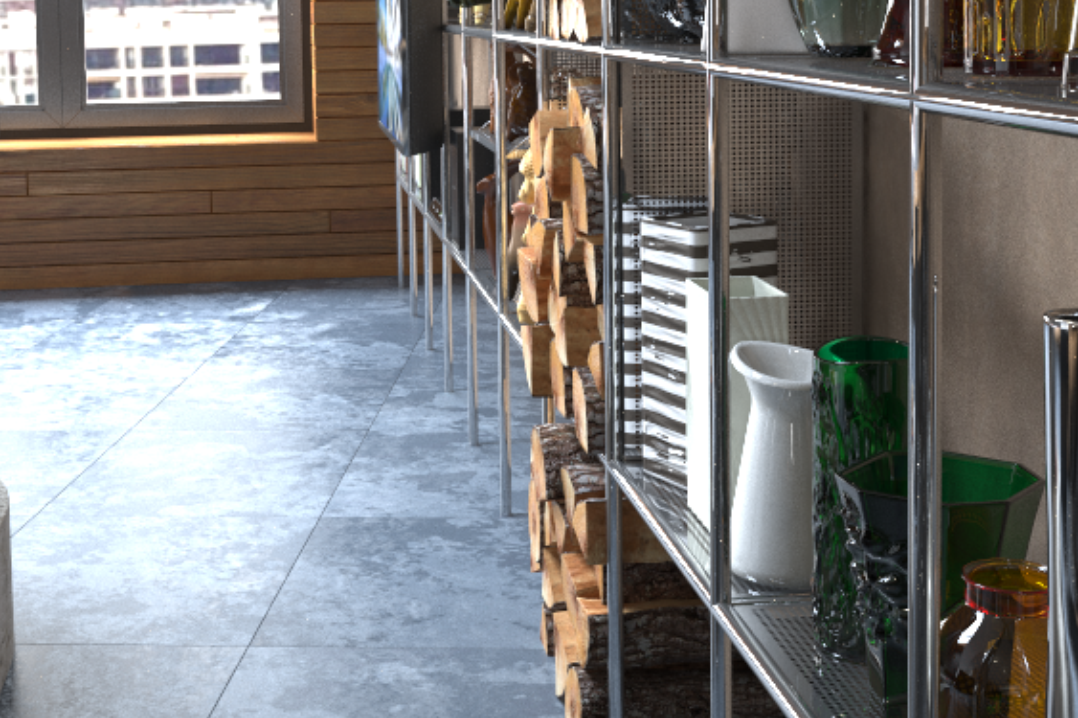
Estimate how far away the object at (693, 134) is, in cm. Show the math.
Opposite edges: (593, 114), (832, 135)
Real size ≈ 34.3 cm
Size in pixels = √((832 − 593)² + (135 − 114)²) = 240 px
Focal length ≈ 1700 px
Distance = focal length × real size / size in pixels = 1700 × 34.3 / 240 = 243.0 cm
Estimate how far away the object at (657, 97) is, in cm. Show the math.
Opposite edges: (570, 85), (768, 108)
Real size ≈ 30.6 cm
Size in pixels = √((768 − 570)² + (108 − 85)²) = 199 px
Distance = focal length × real size / size in pixels = 1700 × 30.6 / 199 = 261.4 cm
